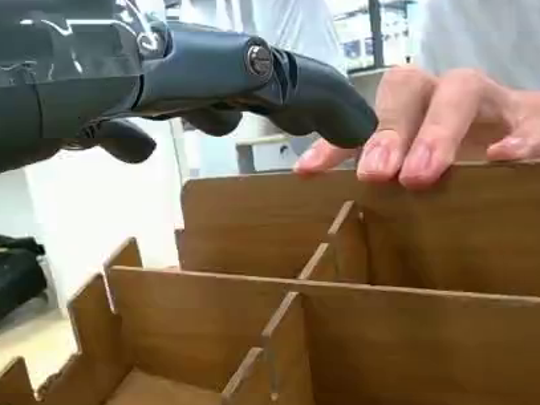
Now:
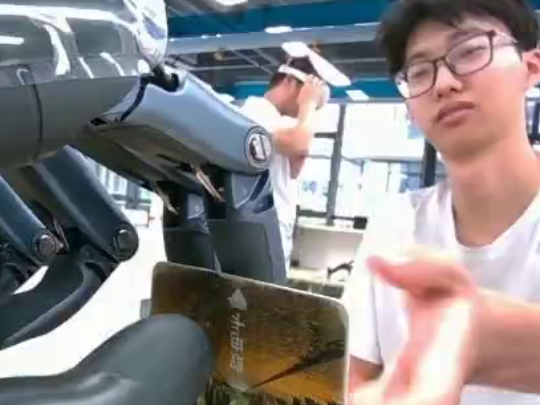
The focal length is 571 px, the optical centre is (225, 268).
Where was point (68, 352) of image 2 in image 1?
[123, 202]
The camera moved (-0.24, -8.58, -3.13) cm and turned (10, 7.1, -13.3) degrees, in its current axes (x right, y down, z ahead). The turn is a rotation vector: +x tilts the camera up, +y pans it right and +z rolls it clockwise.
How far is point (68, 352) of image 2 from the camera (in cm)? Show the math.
Match in image 1: (123, 202)
Lens distortion: small
With the camera's turn undone = (123, 202) rotated by (-10, -7.1, 13.3) degrees = (57, 270)
Disparity in y = 270 - 352 = -82 px
Pixels from centre = 270 - 268 = 2 px
Depth = (focal length · move down - pixels from centre · move ahead) / disparity = (571 · (-8.58) - 2 · (-3.13)) / (-82) = (-4899.18 - (-6.26)) / (-82) = -4892.92 / (-82) = 59.7 cm
